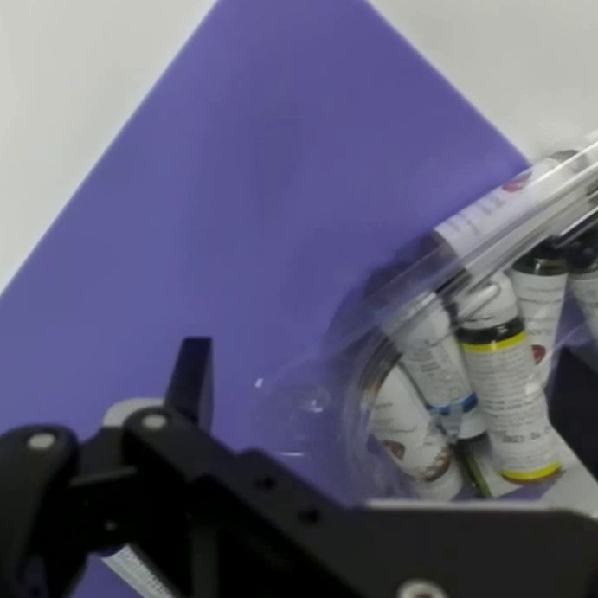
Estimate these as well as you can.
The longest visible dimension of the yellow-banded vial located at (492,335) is 7.7 centimeters.
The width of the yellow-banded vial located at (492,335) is 2.3 centimeters.
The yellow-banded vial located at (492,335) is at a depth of 23.2 centimeters.
